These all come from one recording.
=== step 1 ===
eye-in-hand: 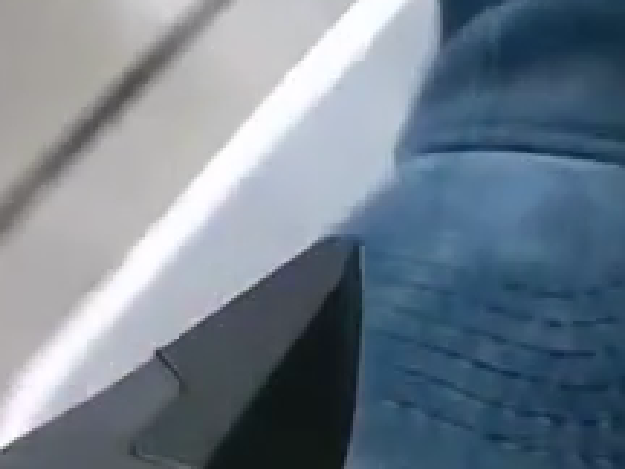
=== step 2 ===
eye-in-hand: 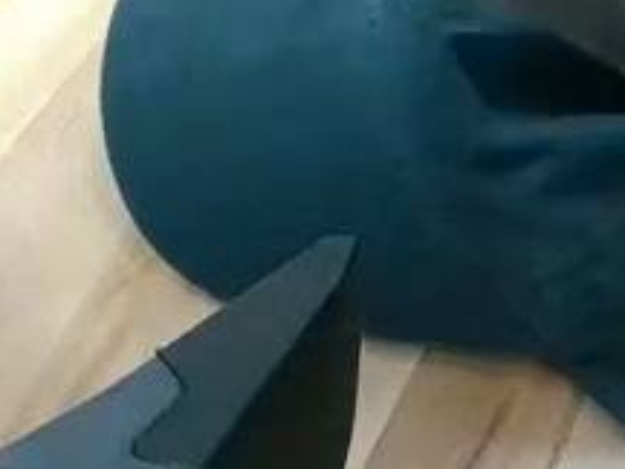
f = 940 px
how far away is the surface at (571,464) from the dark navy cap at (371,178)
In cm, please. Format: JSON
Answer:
{"result_cm": 9.0}
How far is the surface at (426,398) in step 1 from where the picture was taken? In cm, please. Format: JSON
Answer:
{"result_cm": 16.1}
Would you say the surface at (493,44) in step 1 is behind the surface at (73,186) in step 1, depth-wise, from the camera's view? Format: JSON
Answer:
{"result": false}
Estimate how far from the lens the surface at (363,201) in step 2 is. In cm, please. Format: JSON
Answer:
{"result_cm": 24.0}
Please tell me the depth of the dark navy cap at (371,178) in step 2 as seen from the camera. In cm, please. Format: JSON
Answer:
{"result_cm": 24.0}
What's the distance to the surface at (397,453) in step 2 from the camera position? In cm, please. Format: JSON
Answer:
{"result_cm": 24.8}
